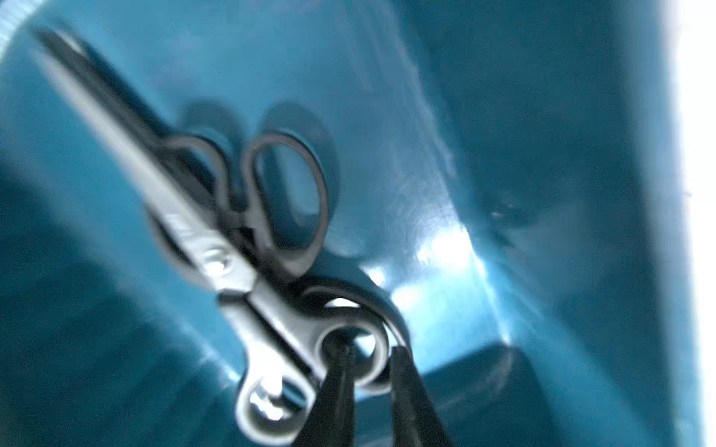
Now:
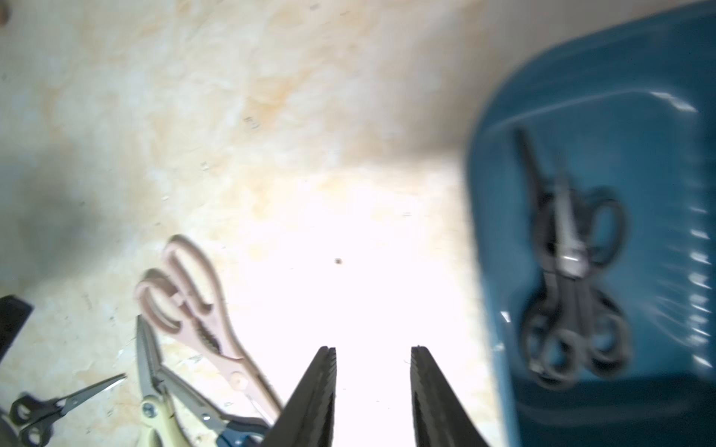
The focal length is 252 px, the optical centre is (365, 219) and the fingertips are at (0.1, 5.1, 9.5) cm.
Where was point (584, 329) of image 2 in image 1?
[305, 367]
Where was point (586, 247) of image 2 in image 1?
[238, 239]
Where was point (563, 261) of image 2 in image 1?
[211, 280]
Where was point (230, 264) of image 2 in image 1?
out of view
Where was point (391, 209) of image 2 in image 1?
out of view
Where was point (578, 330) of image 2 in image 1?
[299, 370]
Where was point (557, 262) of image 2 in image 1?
[209, 278]
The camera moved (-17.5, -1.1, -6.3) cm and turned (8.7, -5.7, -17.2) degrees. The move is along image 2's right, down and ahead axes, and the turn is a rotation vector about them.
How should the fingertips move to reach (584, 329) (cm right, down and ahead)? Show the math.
In image 1: (305, 367)
Lens distortion: small
Corrected for the turn = (305, 367) rotated by (-8.7, 5.7, 17.2) degrees = (276, 394)
Parallax in x = 276 - 584 = -308 px
Pixels from centre = 276 - 365 = -89 px
Depth = (focal length * move right - pixels from centre * move ahead) / parallax = (252 * (-17.5) - (-89) * (-6.3)) / (-308) = (-4410 - 560.7) / (-308) = -4970.7 / (-308) = 16.1 cm
Right of the camera: about 14.0 cm
Down from the camera: about 6.7 cm
Offset = (right, down, depth) - fingertips = (14.0, 6.7, 16.1) - (0.1, 5.1, 9.5) = (13.9, 1.6, 6.6) cm
Between the fingers? no
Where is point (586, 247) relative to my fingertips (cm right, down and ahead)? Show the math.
In image 1: (238, 239)
Lens distortion: small
Corrected for the turn = (238, 239) rotated by (-8.7, 5.7, 17.2) degrees = (261, 242)
Parallax in x = 261 - 586 = -325 px
Pixels from centre = 261 - 365 = -104 px
Depth = (focal length * move right - pixels from centre * move ahead) / parallax = (252 * (-17.5) - (-104) * (-6.3)) / (-325) = (-4410 - 655.2) / (-325) = -5065.2 / (-325) = 15.6 cm
Right of the camera = (x - centre x) * depth / focal length = (586 - 365) * 15.6 / 252 = 13.7 cm
Down from the camera = (y - centre y) * depth / focal length = (247 - 219) * 15.6 / 252 = 1.7 cm
Offset = (right, down, depth) - fingertips = (13.7, 1.7, 15.6) - (0.1, 5.1, 9.5) = (13.6, -3.4, 6.1) cm
Between the fingers? no
